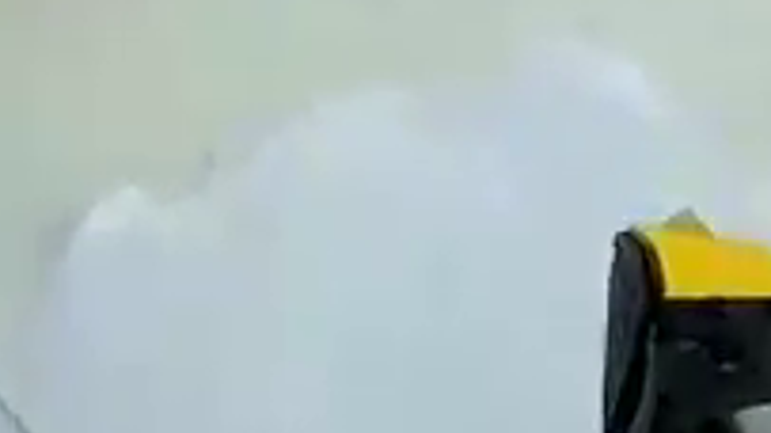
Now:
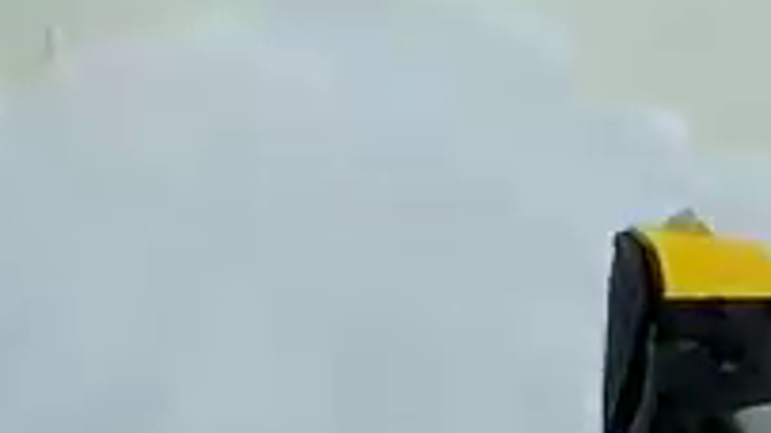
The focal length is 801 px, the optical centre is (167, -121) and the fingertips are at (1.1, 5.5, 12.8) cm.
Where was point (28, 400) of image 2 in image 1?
out of view
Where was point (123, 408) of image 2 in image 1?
out of view
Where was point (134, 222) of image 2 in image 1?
[287, 326]
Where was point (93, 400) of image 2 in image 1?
out of view
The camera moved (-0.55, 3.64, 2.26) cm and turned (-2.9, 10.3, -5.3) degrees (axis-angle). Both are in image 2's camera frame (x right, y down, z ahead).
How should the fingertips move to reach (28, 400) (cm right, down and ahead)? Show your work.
In image 1: out of view, so can't triangulate
Depth: about 16.9 cm
Right of the camera: about -3.5 cm
Down from the camera: about 13.2 cm
From the fingertips = (right, down, depth) - fingertips = (-3.5, 13.2, 16.9) - (1.1, 5.5, 12.8) = (-4.6, 7.7, 4.1) cm
Between the fingers? no
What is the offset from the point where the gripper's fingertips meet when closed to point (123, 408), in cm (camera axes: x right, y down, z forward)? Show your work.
In image 1: out of view, so can't triangulate
Depth: about 16.4 cm
Right of the camera: about -1.1 cm
Down from the camera: about 12.9 cm
From the fingertips = (right, down, depth) - fingertips = (-1.1, 12.9, 16.4) - (1.1, 5.5, 12.8) = (-2.2, 7.4, 3.6) cm
Between the fingers? no
